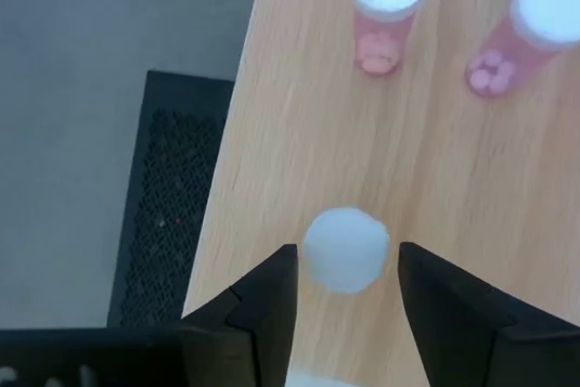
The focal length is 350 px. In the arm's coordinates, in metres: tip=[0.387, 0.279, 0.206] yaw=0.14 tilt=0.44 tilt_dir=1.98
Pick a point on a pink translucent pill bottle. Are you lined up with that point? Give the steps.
Pink translucent pill bottle: at (546, 26)
Going straight down, the gripper lands at: (348, 259)
Offset right in the picture ≈ 0.060 m
Offset up in the picture ≈ 0.069 m
Picture right, in the arm's axes = (cos(yaw), sin(yaw)) = (cos(0.14), sin(0.14)) = (0.990, 0.140)
Picture up, in the arm's axes = (-sin(yaw), cos(yaw)) = (-0.140, 0.990)
Move = offset right × picture right + offset up × picture up = 0.060 × (0.990, 0.140) + 0.069 × (-0.140, 0.990) = (0.050, 0.077) m
Target = tip + move = (0.387, 0.279) + (0.050, 0.077) = (0.437, 0.356) m
Length of the move = √(0.050² + 0.077²) = 0.092 m
Lined up (within 0.02 m)? 0.092 ≥ 0.02, so no
